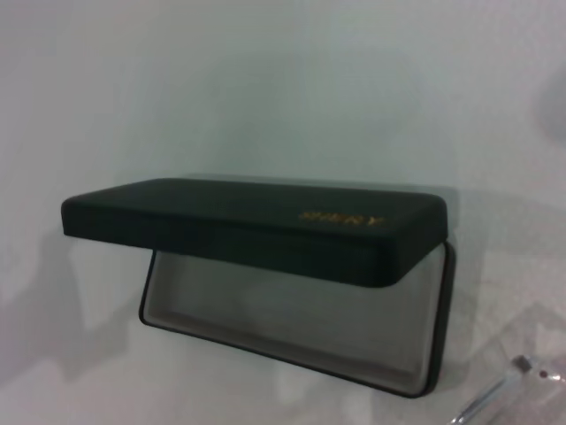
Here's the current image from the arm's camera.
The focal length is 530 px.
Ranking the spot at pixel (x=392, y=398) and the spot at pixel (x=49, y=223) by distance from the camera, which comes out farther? The spot at pixel (x=49, y=223)
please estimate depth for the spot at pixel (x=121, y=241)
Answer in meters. ~0.223 meters
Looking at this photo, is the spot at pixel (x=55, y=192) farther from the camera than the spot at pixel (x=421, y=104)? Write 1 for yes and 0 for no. 1
